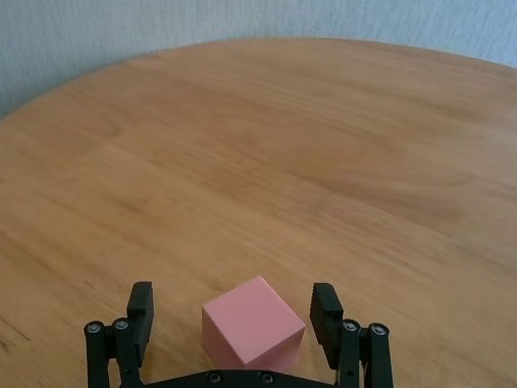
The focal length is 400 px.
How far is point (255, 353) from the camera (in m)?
0.15
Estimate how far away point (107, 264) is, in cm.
21.7
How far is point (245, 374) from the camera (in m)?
0.11
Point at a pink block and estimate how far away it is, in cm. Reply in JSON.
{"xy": [251, 329], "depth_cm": 15.3}
